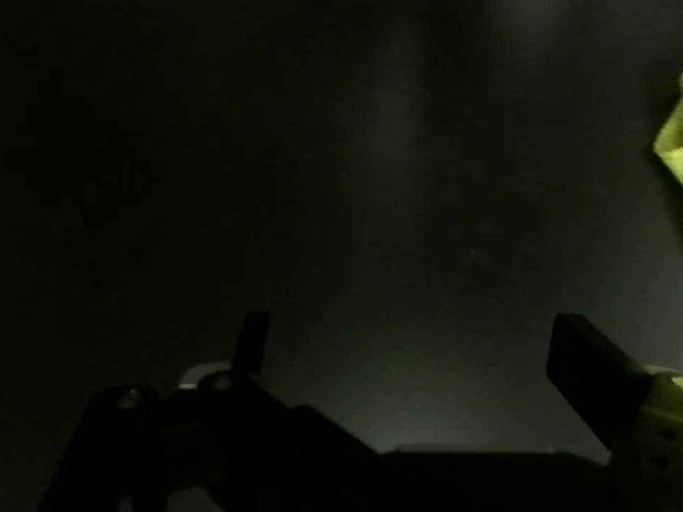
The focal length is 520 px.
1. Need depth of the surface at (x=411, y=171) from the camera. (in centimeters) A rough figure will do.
Maybe 29 cm.
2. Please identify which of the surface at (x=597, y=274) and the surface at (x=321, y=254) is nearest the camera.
I'd say the surface at (x=597, y=274).
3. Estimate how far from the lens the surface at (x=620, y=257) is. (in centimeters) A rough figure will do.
It's 26 cm away.
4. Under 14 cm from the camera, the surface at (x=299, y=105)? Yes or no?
No.
